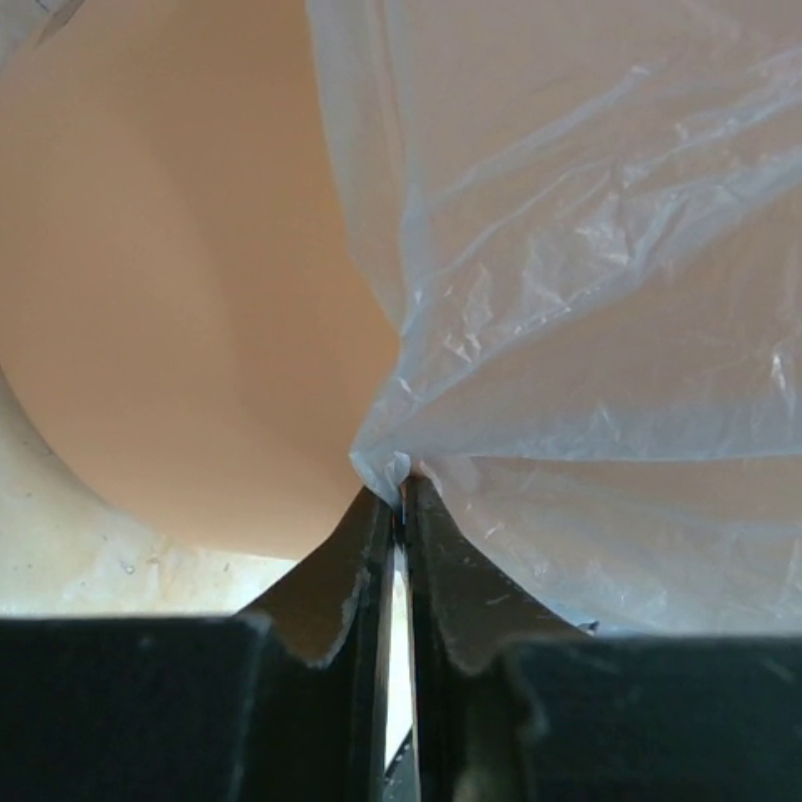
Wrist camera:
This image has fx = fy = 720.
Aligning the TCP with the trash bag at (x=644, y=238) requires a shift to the right.
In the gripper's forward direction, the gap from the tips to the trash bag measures 1.3 inches.
